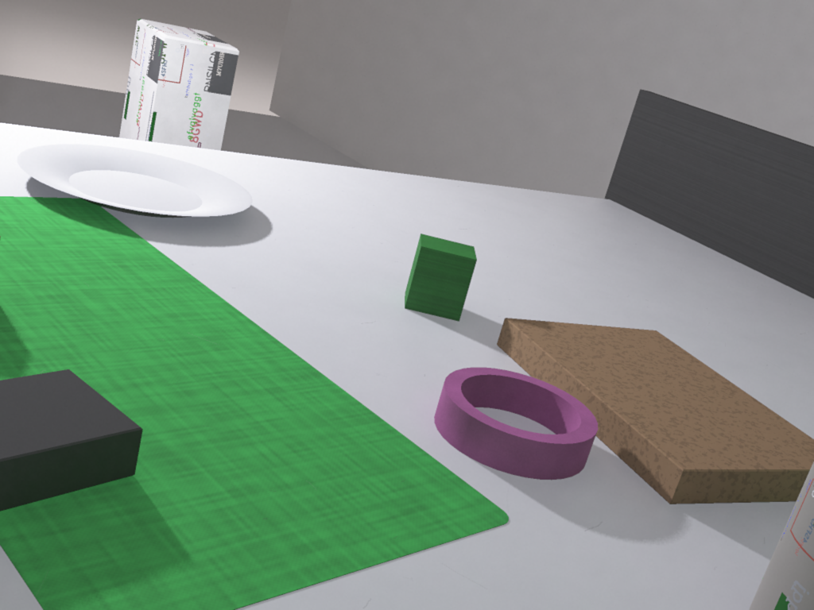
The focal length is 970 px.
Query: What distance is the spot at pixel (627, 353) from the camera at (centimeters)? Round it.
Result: The camera sees the spot at pixel (627, 353) at a depth of 73 cm.
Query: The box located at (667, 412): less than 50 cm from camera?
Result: Nope
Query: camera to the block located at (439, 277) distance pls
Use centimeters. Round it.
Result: From the lens, the block located at (439, 277) is about 77 cm away.
